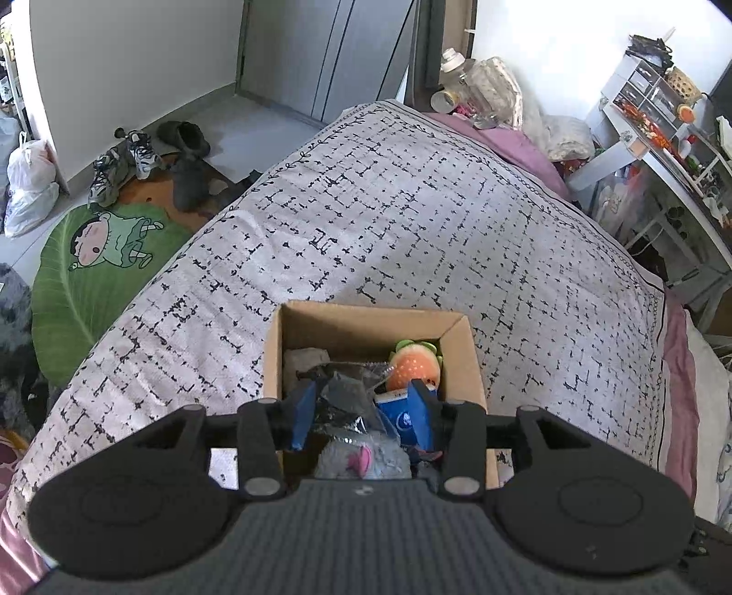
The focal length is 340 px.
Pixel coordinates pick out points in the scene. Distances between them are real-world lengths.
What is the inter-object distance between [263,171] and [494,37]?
930mm

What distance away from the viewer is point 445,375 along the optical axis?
300mm

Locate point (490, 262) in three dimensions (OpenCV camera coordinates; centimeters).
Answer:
(18.2, -6.0, 45.8)

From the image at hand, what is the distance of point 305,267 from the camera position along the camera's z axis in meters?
0.38

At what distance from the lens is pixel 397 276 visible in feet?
1.32

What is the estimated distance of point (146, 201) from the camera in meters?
0.91

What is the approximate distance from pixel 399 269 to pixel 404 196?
0.14m

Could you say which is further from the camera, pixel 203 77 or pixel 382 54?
pixel 203 77

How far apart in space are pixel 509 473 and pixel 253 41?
5.636 feet

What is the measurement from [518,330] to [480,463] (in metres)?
0.37

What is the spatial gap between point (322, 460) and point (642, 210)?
1196 mm

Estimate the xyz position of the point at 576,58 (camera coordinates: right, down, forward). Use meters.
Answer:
(0.663, -0.763, 0.684)

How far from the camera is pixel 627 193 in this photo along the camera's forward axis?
76.7 cm

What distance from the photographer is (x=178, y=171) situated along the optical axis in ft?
3.12

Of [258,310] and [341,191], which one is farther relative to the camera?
[341,191]

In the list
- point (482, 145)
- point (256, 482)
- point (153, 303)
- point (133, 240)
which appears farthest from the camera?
point (133, 240)

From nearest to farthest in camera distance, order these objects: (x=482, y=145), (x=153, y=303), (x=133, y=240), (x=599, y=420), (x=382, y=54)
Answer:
(x=153, y=303) → (x=599, y=420) → (x=482, y=145) → (x=133, y=240) → (x=382, y=54)

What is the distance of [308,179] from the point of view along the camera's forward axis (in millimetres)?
442

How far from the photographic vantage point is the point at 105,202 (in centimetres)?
83.4

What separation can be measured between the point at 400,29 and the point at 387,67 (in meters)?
0.17

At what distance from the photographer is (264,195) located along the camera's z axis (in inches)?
16.00

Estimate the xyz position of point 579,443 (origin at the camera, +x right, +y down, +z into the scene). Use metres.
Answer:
(0.057, 0.036, 0.071)

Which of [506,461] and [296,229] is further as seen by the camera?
[296,229]
